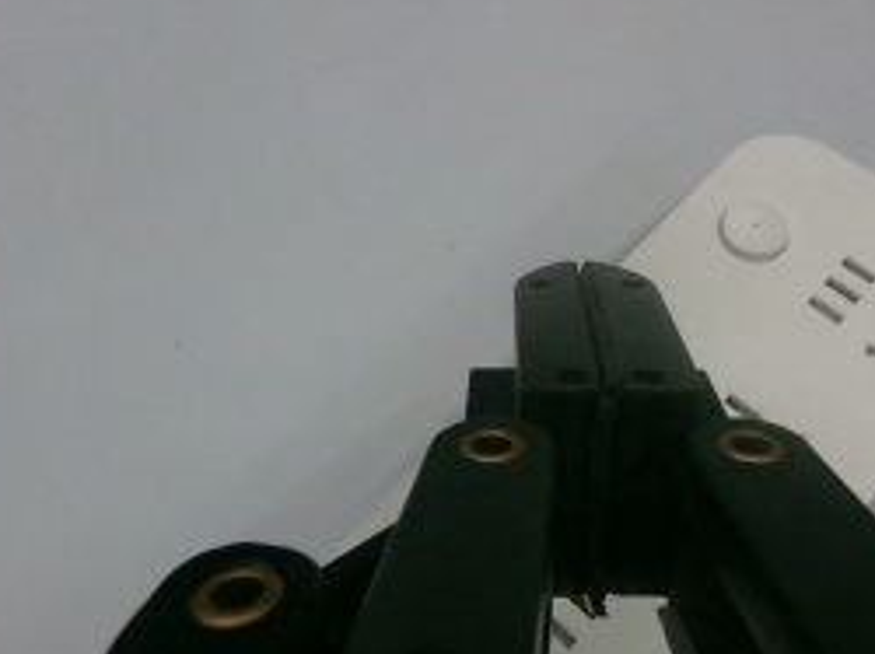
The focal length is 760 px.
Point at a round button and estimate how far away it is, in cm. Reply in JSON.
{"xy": [754, 225], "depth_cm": 16.7}
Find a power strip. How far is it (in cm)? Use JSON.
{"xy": [838, 295], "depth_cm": 16.1}
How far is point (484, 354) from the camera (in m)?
0.190
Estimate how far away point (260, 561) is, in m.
0.065
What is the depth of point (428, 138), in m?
0.223
